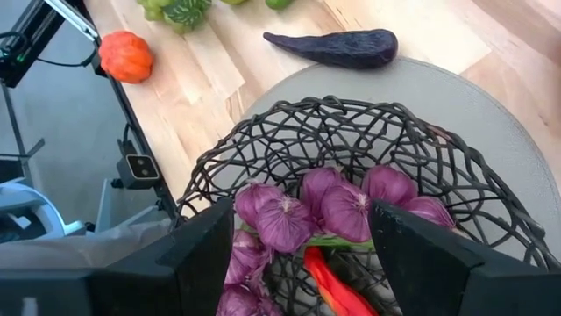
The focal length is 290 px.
[request] In this picture, how far from the camera is pixel <257, 39>, in cm?
[reply] 39.4 cm
[request] need distance pixel <100, 229> to pixel <312, 240>
Answer in cm.
[reply] 158.7 cm
[request] Need the closer of pixel <100, 229> and pixel <552, 202> to the camera.
[reply] Pixel <552, 202>
